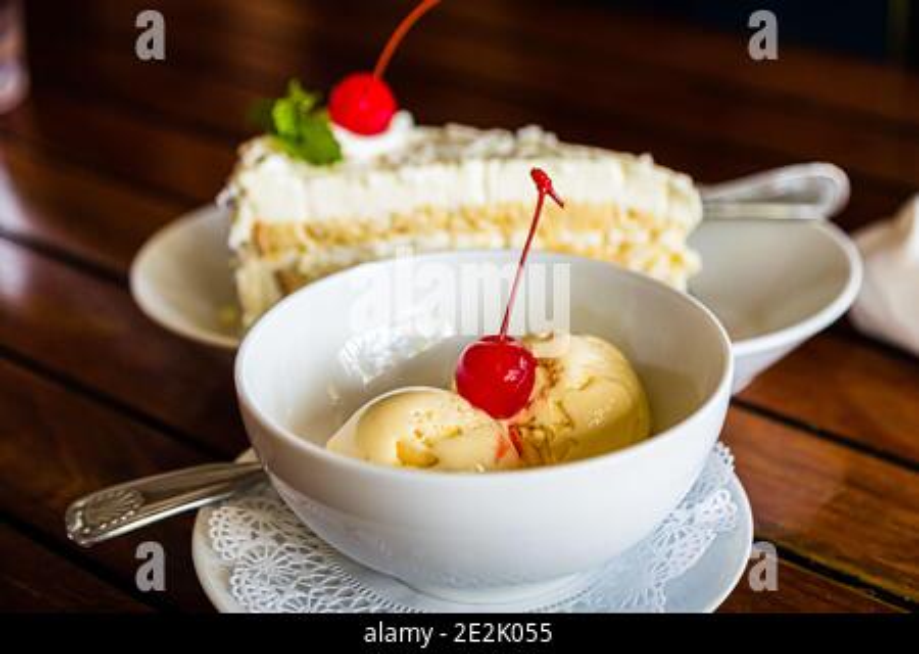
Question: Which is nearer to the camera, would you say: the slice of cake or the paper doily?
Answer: The paper doily.

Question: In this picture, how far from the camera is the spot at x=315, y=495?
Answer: 43.5 cm.

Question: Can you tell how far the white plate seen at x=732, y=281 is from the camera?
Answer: 60.4 cm.

